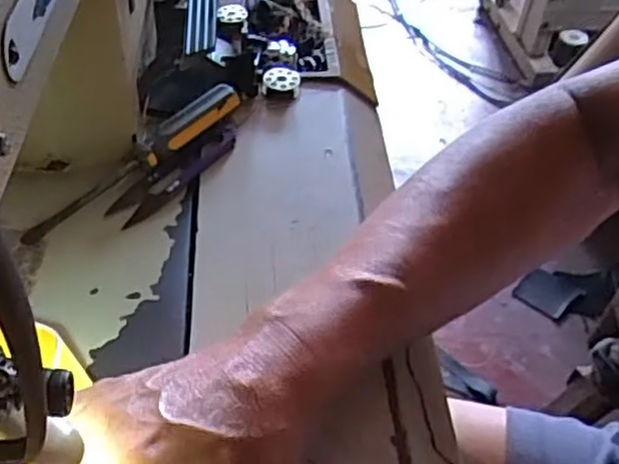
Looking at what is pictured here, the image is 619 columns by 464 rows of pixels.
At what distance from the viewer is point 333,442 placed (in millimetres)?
321

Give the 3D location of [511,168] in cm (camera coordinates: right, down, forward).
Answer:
(9.2, -3.1, 36.2)

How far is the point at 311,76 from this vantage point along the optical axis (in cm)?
50.9

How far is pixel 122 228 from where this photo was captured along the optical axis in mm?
395

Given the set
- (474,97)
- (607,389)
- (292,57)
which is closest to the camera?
(292,57)

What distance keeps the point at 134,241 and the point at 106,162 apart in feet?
0.230

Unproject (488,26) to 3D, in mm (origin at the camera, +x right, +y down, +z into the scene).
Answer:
(504, -608, 2189)

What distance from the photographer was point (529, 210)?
1.189ft

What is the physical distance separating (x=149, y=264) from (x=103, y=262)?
25 mm

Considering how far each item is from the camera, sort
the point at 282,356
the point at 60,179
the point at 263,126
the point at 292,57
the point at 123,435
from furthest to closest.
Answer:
the point at 292,57 > the point at 263,126 > the point at 60,179 > the point at 282,356 > the point at 123,435

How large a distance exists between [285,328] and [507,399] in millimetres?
1090

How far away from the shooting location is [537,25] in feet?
6.424

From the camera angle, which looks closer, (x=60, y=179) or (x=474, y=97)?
(x=60, y=179)

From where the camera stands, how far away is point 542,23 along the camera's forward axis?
1.940 m

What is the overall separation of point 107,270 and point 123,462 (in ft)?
0.506

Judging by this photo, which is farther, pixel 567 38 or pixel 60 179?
pixel 567 38

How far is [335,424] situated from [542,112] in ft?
0.615

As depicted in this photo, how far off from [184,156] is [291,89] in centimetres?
10.4

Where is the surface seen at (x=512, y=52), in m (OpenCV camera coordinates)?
(0.535, -0.498, 2.065)

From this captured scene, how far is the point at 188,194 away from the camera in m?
0.419

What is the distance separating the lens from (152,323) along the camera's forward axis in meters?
0.354

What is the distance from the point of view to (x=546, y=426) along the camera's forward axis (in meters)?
0.543

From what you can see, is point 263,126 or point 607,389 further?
point 607,389
